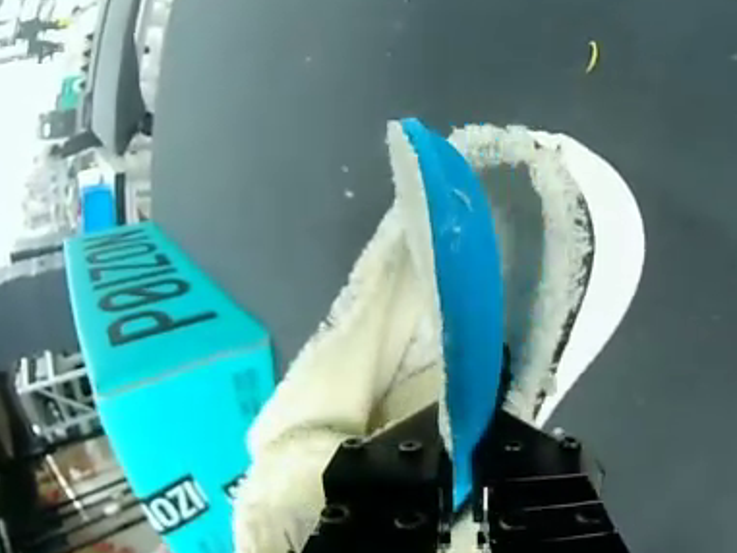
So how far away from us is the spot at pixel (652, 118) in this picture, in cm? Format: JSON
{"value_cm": 10.7}
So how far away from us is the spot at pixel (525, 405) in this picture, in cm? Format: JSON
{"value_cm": 10.8}
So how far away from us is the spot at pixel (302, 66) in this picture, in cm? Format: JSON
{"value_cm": 24.1}
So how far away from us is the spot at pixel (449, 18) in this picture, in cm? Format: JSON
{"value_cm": 15.7}
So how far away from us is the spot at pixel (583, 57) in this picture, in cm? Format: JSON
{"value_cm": 11.9}
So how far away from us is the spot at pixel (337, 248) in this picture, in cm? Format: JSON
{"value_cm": 24.2}
